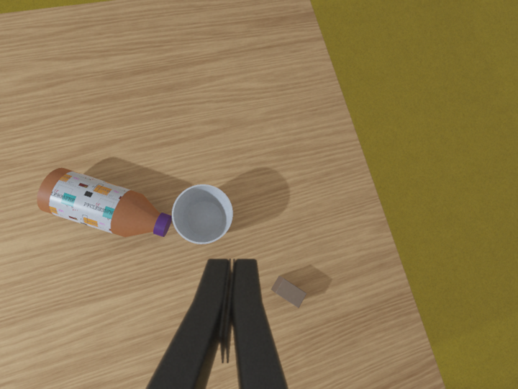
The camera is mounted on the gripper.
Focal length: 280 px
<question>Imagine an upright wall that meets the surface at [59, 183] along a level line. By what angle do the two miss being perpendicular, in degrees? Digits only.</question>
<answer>16</answer>
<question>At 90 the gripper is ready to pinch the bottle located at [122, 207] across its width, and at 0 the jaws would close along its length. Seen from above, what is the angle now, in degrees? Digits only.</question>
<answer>17</answer>
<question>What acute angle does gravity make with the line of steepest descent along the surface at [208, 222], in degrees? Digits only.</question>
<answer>90</answer>
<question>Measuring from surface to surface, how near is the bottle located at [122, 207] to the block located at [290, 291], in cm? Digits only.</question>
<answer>16.6</answer>
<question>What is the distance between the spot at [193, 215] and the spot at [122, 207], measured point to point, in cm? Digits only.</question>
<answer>9.6</answer>
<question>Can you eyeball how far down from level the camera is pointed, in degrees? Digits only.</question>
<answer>77</answer>
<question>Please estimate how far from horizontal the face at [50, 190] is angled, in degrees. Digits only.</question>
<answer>6</answer>
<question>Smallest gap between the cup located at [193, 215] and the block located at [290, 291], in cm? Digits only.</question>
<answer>10.1</answer>
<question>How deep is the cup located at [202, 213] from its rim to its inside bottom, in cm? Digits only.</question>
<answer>5.9</answer>
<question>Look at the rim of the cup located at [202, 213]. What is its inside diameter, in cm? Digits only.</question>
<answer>7.1</answer>
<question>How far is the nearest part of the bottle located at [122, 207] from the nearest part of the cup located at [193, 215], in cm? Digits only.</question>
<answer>0.8</answer>
